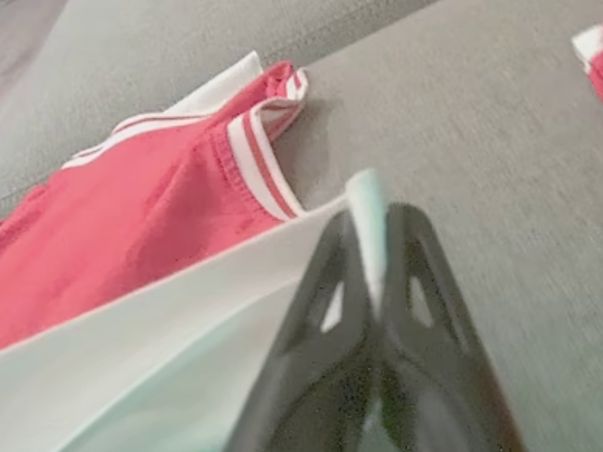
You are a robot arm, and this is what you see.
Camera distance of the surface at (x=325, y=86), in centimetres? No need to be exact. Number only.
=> 38
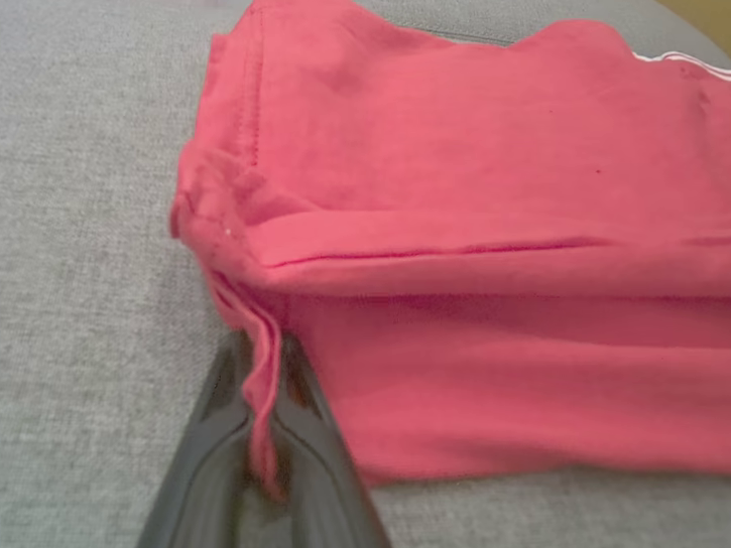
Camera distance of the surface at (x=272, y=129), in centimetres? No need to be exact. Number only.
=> 13
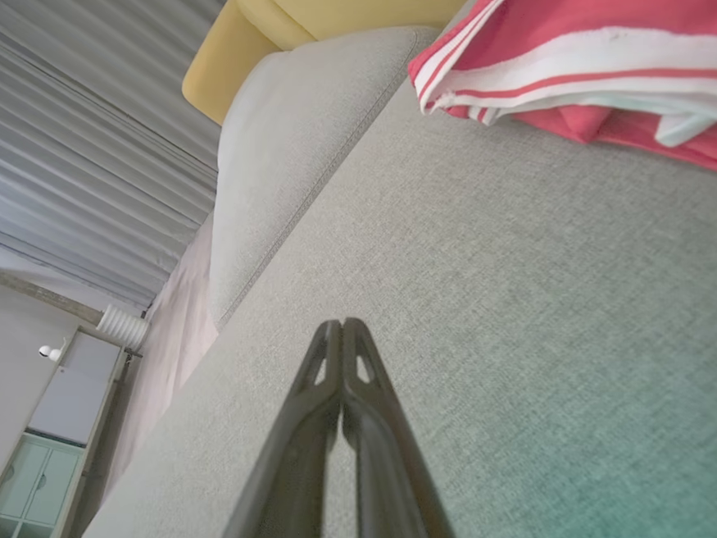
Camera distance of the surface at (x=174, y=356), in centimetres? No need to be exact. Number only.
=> 216
